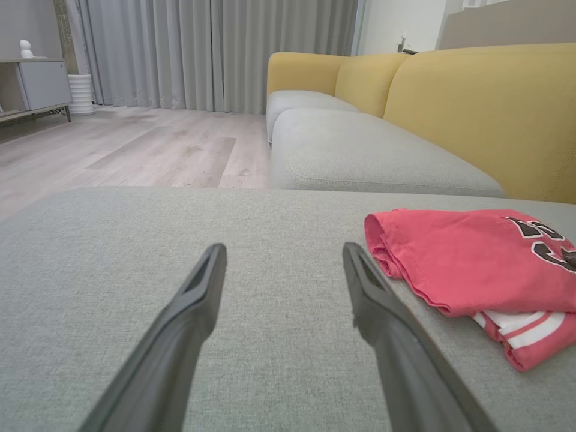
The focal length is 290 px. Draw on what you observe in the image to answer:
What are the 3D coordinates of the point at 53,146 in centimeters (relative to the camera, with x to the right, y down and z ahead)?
(-148.2, -43.9, 179.8)

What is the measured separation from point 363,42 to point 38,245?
10.733 ft

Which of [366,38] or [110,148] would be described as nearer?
[110,148]

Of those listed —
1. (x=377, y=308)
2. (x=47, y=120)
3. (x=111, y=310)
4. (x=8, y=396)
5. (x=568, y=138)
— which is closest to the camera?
(x=377, y=308)

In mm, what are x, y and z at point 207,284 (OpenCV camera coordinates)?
(-23, 19, 81)

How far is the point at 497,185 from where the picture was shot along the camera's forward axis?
0.712 meters

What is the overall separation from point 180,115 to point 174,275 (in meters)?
3.154

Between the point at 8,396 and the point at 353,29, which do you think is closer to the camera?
the point at 8,396

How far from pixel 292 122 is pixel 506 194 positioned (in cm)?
74.5

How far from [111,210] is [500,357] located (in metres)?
0.416

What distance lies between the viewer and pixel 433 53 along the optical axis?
1264mm

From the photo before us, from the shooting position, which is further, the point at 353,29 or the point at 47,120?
the point at 353,29

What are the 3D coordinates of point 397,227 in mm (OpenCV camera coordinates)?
(105, 11, 284)

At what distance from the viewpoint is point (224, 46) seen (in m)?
3.199

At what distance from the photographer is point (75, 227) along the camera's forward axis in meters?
0.319

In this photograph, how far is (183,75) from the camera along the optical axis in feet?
10.777

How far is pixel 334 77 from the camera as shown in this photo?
2595 mm

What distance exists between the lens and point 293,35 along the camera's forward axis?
3.211 m

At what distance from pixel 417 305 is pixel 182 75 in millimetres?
3691

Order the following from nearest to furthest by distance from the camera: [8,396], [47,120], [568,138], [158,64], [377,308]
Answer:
[377,308]
[8,396]
[568,138]
[47,120]
[158,64]

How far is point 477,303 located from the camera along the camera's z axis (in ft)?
0.687

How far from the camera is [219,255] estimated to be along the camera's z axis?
0.095 meters

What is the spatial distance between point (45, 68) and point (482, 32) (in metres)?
2.769
